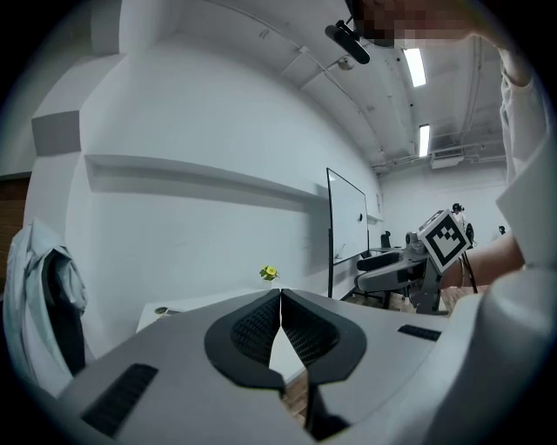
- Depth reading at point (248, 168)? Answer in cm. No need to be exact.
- Around 85 cm.
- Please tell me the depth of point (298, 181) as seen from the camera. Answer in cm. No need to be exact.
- Around 116 cm.
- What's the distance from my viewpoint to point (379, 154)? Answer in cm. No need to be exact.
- Around 313 cm.
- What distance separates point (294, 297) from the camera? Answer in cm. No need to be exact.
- Around 9 cm.
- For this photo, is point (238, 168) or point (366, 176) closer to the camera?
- Point (238, 168).
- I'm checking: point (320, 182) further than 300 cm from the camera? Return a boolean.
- False
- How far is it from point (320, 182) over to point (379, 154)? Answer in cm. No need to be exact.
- Around 349 cm.
